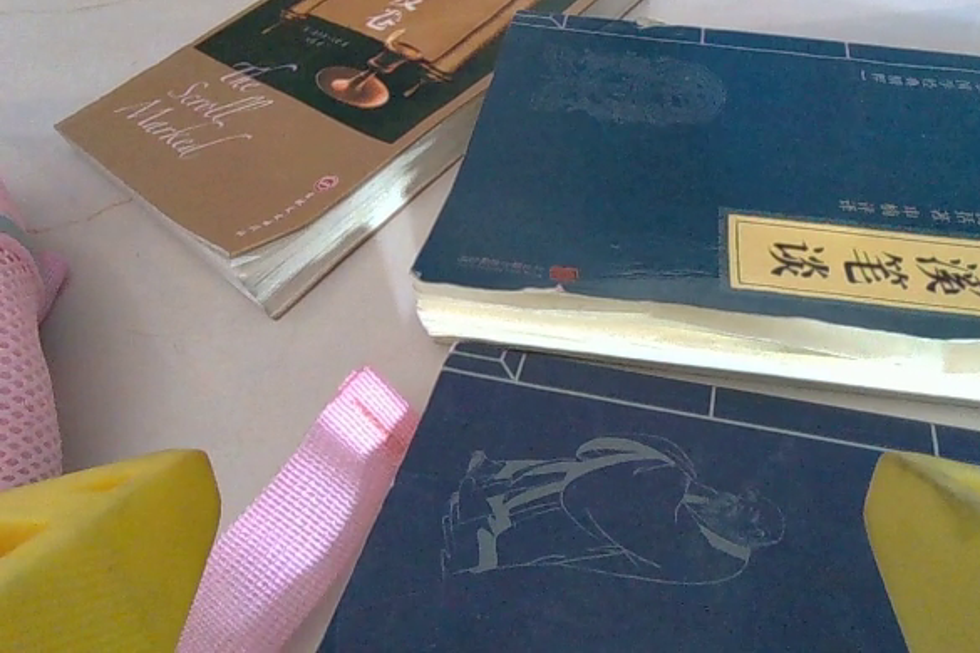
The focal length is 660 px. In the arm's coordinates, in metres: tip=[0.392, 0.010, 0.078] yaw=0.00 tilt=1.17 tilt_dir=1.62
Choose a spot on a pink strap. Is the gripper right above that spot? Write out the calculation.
Pink strap: at (285, 551)
Going straight down, the gripper lands at: (571, 583)
Gap right in the image ~ -0.064 m
Gap up in the image ~ 0.008 m
Image right, in the arm's axes = (cos(yaw), sin(yaw)) = (cos(0.00), sin(0.00)) = (1.000, 0.000)
Image up, in the arm's axes = (-sin(yaw), cos(yaw)) = (0.000, 1.000)
Move = gap right * image right + gap up * image up = -0.064 * (1.000, 0.000) + 0.008 * (0.000, 1.000) = (-0.064, 0.008) m
Goal = tip + move = (0.392, 0.010) + (-0.064, 0.008) = (0.328, 0.018) m
Length of the move = sqrt((-0.064)**2 + 0.008**2) = 0.064 m
Lined up (within 0.02 m)? 0.064 >= 0.02, so no
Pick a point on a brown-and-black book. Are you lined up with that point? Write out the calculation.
Brown-and-black book: at (277, 138)
Going straight down, the gripper lands at: (571, 583)
Gap right in the image ~ -0.098 m
Gap up in the image ~ 0.144 m
Image right, in the arm's axes = (cos(yaw), sin(yaw)) = (cos(0.00), sin(0.00)) = (1.000, 0.000)
Image up, in the arm's axes = (-sin(yaw), cos(yaw)) = (0.000, 1.000)
Move = gap right * image right + gap up * image up = -0.098 * (1.000, 0.000) + 0.144 * (0.000, 1.000) = (-0.098, 0.144) m
Goal = tip + move = (0.392, 0.010) + (-0.098, 0.144) = (0.294, 0.154) m
Length of the move = sqrt((-0.098)**2 + 0.144**2) = 0.174 m
Lined up (within 0.02 m)? 0.174 >= 0.02, so no
